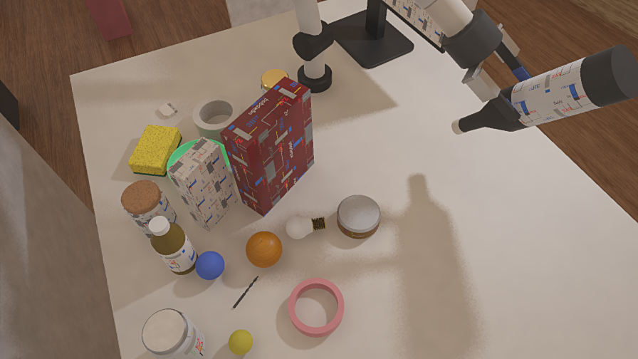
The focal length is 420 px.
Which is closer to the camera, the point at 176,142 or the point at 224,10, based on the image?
the point at 176,142

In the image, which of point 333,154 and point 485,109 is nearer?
point 485,109

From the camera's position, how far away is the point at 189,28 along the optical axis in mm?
2529

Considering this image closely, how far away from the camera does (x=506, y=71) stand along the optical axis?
2239 millimetres

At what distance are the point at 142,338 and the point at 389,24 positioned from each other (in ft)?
3.27

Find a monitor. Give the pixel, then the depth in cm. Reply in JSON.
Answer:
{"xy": [382, 40], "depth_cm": 114.5}

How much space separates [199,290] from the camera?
2.489 ft

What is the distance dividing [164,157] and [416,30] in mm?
632

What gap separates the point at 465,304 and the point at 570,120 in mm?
1691

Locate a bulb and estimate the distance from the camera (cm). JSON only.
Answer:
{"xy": [303, 226], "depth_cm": 78.5}

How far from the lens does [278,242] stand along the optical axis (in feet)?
2.48

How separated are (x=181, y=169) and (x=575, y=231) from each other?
2.440 feet

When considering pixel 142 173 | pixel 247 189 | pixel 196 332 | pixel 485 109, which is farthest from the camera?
pixel 142 173

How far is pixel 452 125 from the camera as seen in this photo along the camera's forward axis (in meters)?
0.82

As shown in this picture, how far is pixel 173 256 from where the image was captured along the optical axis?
2.342ft

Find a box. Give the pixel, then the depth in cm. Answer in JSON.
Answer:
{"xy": [204, 183], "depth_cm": 73.5}

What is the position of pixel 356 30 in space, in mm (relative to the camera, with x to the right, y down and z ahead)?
(105, -416, 1171)

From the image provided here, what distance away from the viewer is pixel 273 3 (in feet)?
7.14

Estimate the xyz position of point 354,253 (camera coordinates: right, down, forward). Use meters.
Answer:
(0.067, 0.141, 0.793)

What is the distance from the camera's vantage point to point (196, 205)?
74.5 cm
